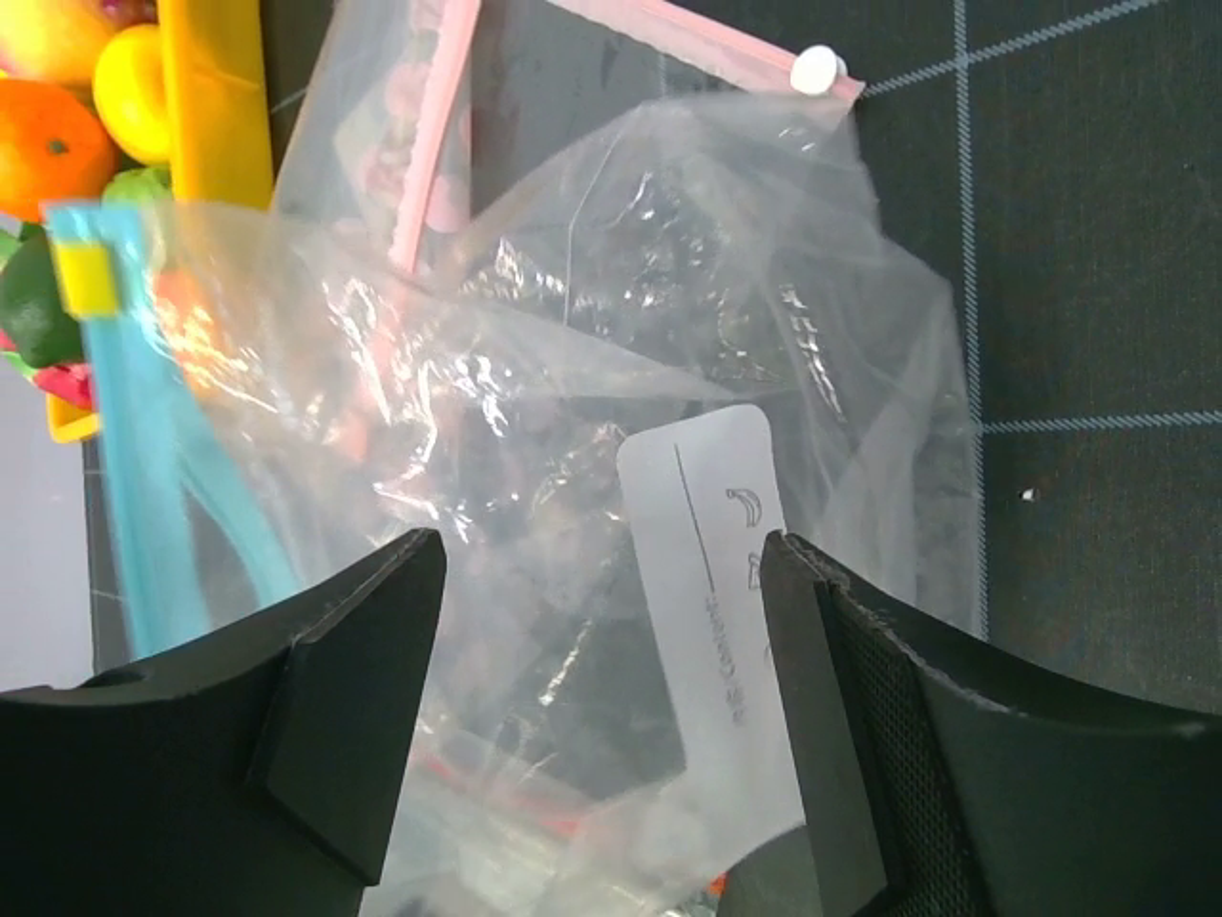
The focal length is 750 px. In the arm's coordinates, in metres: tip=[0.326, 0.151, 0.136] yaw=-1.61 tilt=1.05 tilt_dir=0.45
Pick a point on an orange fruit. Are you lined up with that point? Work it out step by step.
Orange fruit: at (58, 151)
Where the gripper would land if it went straight down: (854, 511)
Offset right in the image: about -0.387 m
Offset up in the image: about 0.179 m
Image right, in the arm's axes = (cos(yaw), sin(yaw)) = (cos(-1.61), sin(-1.61)) = (-0.039, -0.999)
Image up, in the arm's axes = (-sin(yaw), cos(yaw)) = (0.999, -0.039)
Move = offset right * image right + offset up * image up = -0.387 * (-0.039, -0.999) + 0.179 * (0.999, -0.039) = (0.194, 0.380) m
New position = tip + move = (0.326, 0.151) + (0.194, 0.380) = (0.520, 0.531) m
Distance to move = sqrt(0.194^2 + 0.380^2) = 0.427 m
Lined up (within 0.02 m)? 0.427 >= 0.02, so no
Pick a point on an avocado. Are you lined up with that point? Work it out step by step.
Avocado: at (44, 333)
Where the gripper would land if it went straight down: (854, 511)
Offset right in the image: about -0.413 m
Offset up in the image: about 0.084 m
Image right, in the arm's axes = (cos(yaw), sin(yaw)) = (cos(-1.61), sin(-1.61)) = (-0.039, -0.999)
Image up, in the arm's axes = (-sin(yaw), cos(yaw)) = (0.999, -0.039)
Move = offset right * image right + offset up * image up = -0.413 * (-0.039, -0.999) + 0.084 * (0.999, -0.039) = (0.100, 0.409) m
New position = tip + move = (0.326, 0.151) + (0.100, 0.409) = (0.426, 0.560) m
Distance to move = sqrt(0.100^2 + 0.409^2) = 0.421 m
Lined up (within 0.02 m)? 0.421 >= 0.02, so no
